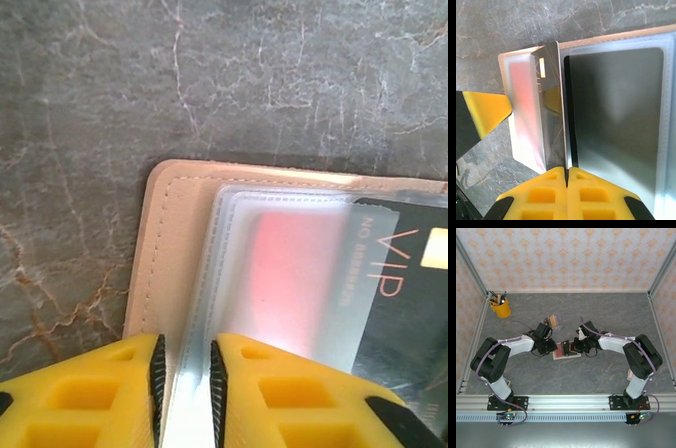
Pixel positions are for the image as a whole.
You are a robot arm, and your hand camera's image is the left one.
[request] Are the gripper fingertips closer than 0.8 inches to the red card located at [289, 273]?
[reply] No.
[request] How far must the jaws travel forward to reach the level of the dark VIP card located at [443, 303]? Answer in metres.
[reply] Still 0.023 metres.
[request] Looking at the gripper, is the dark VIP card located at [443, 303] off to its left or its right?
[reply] That's right.
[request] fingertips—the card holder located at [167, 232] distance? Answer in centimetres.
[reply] 3.0 centimetres.
